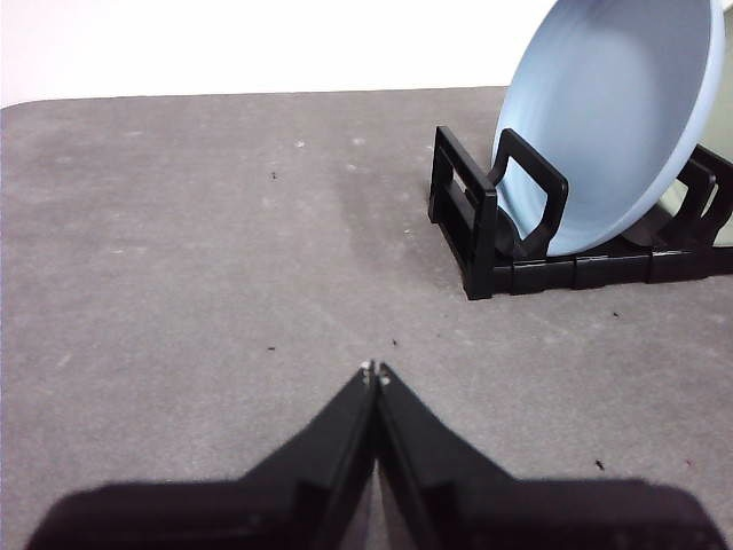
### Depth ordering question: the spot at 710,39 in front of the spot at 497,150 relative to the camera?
Yes

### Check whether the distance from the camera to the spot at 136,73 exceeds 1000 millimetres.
No

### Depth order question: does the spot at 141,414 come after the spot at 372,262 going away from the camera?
No

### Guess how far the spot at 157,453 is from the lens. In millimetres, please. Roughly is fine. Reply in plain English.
Looking through the camera, the spot at 157,453 is about 242 millimetres away.

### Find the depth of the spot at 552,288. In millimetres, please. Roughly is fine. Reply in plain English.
The photo places the spot at 552,288 at a depth of 351 millimetres.

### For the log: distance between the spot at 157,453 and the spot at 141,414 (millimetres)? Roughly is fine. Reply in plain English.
The spot at 157,453 and the spot at 141,414 sit about 27 millimetres from each other.

